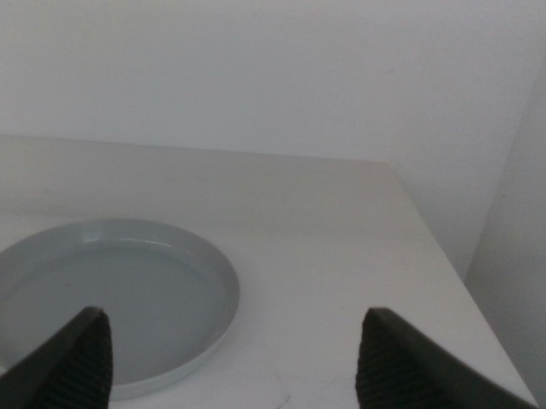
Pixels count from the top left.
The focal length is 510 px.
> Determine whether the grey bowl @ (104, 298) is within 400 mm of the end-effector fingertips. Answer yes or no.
yes
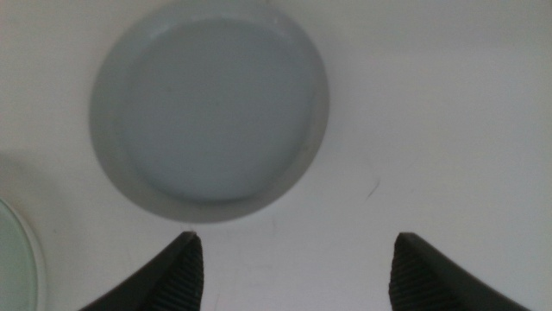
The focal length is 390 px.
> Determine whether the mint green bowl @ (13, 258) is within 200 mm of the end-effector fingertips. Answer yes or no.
no
